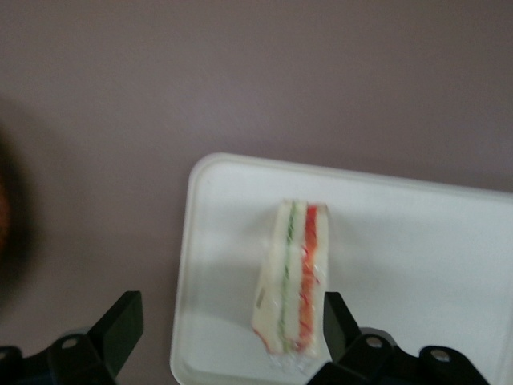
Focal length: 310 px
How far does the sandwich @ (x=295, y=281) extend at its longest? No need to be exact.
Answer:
15cm
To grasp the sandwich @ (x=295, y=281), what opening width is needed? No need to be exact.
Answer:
6cm
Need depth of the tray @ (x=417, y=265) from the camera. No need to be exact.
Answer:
33cm
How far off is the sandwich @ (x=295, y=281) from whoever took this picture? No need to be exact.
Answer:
27cm
